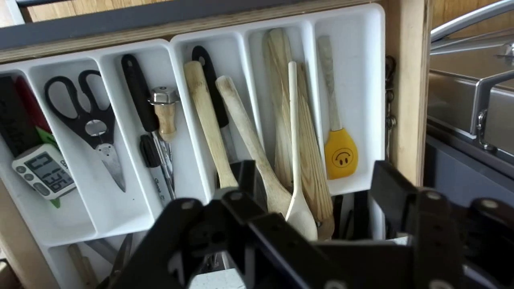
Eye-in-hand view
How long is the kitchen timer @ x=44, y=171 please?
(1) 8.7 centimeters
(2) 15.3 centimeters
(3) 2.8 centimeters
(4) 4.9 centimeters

1

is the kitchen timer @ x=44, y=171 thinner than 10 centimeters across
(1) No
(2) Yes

2

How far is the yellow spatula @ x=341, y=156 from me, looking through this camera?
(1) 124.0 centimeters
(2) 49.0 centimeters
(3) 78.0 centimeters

2

